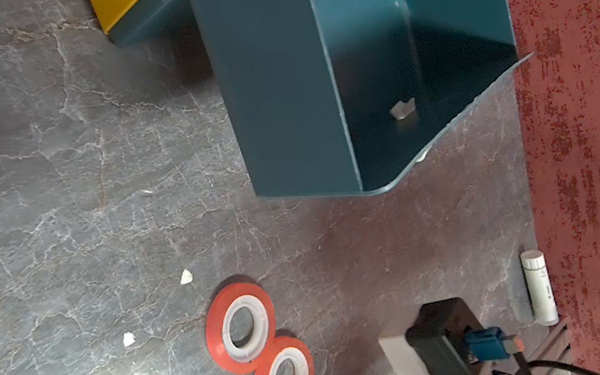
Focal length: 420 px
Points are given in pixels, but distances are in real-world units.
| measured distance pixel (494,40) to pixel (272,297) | 21.0 cm |
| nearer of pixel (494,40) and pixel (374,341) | pixel (494,40) |
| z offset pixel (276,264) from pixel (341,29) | 5.2 cm |
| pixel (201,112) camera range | 27.0 cm |
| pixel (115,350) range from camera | 21.2 cm |
